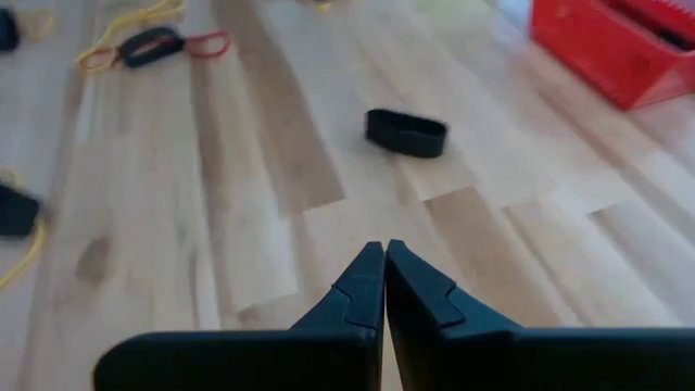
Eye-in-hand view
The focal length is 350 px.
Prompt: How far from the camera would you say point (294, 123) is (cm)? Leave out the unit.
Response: 26.9

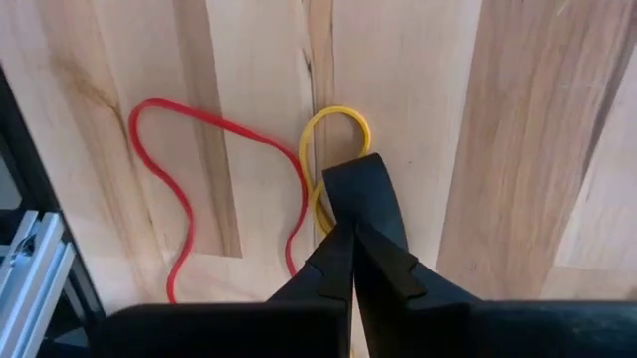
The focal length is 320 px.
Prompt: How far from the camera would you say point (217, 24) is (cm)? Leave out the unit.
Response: 10.9

